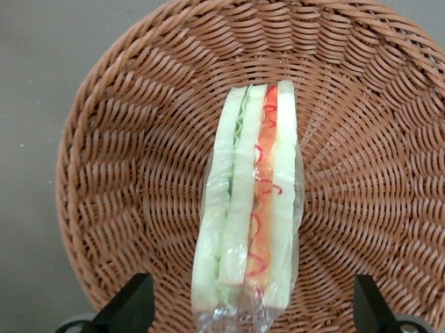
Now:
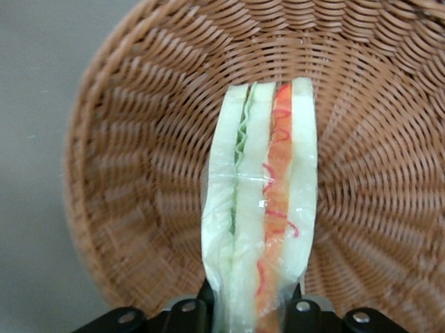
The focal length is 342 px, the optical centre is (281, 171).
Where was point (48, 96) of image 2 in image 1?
[41, 107]
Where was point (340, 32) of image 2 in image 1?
[314, 54]
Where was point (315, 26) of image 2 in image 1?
[292, 48]
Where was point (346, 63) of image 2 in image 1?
[320, 81]
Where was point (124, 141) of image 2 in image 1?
[114, 149]
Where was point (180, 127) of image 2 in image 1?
[167, 137]
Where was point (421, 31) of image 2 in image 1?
[384, 55]
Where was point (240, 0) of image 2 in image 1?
[226, 24]
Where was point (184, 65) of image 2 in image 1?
[173, 80]
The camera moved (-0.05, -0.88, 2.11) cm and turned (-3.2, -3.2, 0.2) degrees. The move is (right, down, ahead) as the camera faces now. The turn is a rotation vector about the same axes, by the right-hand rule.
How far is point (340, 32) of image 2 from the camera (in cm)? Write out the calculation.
Same point in image 1: (314, 54)
Lens distortion: small
Without the rotation = (314, 54) rotated by (3.2, 3.2, -0.2) degrees = (334, 31)
Disparity in x = 334 - 340 = -6 px, too small to triangulate
Estimated depth ~ 22.1 cm
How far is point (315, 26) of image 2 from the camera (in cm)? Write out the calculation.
Same point in image 1: (292, 48)
Lens distortion: small
Without the rotation = (292, 48) rotated by (3.2, 3.2, -0.2) degrees = (311, 25)
Disparity in x = 311 - 315 = -4 px, too small to triangulate
Estimated depth ~ 22.0 cm
